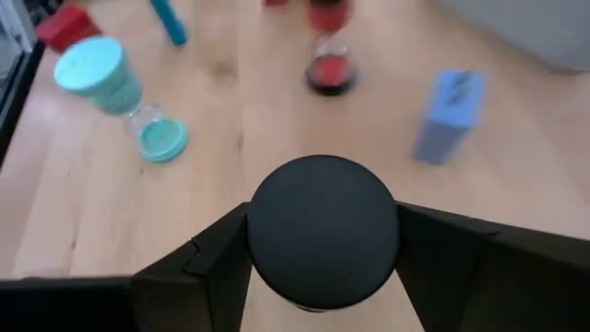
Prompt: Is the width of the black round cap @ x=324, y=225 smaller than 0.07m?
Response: yes

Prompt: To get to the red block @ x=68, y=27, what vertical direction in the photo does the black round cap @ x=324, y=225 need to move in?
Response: up

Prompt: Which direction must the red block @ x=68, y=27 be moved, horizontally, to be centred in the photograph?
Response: right

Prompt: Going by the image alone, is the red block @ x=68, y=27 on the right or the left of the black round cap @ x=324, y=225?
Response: left

